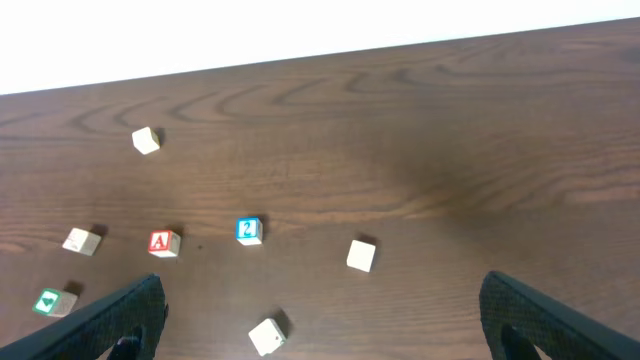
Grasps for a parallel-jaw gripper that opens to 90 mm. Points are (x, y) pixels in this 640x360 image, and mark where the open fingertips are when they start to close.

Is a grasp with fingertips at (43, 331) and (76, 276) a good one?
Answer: Yes

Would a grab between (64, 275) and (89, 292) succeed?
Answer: No

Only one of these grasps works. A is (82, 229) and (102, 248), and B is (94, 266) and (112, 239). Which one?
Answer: A

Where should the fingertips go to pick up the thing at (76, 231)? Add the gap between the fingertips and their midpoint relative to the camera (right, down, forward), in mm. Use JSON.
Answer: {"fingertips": [[72, 268], [102, 221]], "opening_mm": 77, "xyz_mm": [-350, 101, 492]}

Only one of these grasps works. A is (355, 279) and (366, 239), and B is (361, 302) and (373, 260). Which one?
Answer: A

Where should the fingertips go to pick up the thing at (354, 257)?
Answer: [[342, 253], [378, 264]]

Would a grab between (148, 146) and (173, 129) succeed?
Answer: No

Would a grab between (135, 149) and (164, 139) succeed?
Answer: Yes

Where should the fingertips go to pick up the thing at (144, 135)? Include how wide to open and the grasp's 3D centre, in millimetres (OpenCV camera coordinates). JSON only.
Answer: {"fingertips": [[136, 151], [161, 135]], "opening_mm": 51, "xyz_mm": [-296, -62, 569]}

